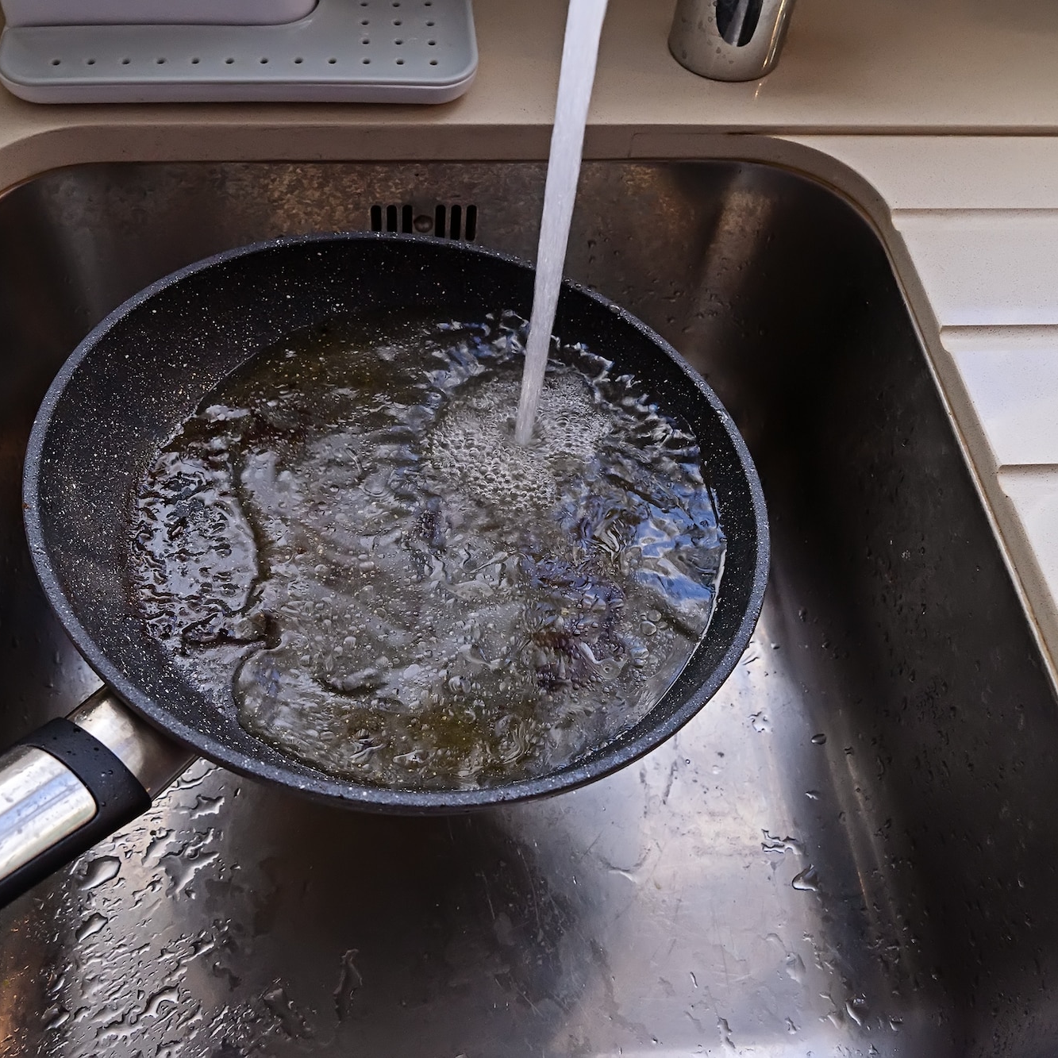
If you stretched a string from the pan rim @ (x=301, y=772) straight to the frying pan @ (x=110, y=631), how long would it be in centimeters?
about 9.4 centimeters
i need the depth for the frying pan @ (x=110, y=631)
[centimeters]
about 46.8 centimeters
How far is it from the point at (x=483, y=743) over to the point at (x=959, y=458) in centimeters?
about 23.7 centimeters
The point at (x=959, y=458) is further than the pan rim @ (x=301, y=772) by how much in centimeters?
about 9.3 centimeters
Need the farther of the point at (x=1026, y=168) and the point at (x=483, y=743) from the camera.
the point at (x=1026, y=168)
depth from camera for the point at (x=208, y=546)
[centimeters]
about 51.9 centimeters
Could you tell me how far apart the point at (x=1026, y=168) and the point at (x=208, y=546) really are in centimeters?
about 45.0 centimeters
